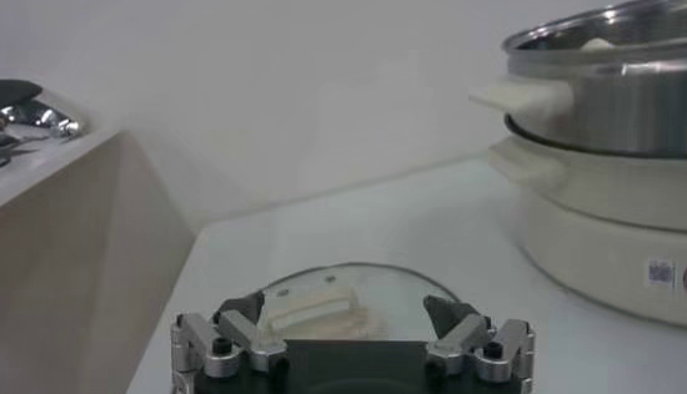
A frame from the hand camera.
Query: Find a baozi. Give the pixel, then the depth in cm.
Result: I'd need a view that shows the baozi, and this one doesn't.
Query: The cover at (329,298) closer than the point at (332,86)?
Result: yes
